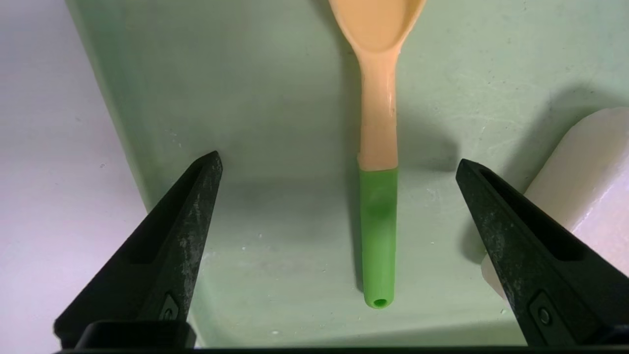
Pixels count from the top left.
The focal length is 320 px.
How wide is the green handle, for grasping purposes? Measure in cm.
1.3
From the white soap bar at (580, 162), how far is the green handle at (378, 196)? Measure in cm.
7.1
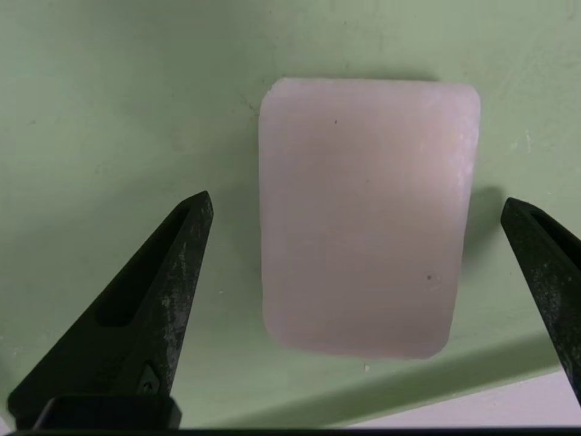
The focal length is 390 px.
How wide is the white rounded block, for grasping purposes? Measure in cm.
5.7
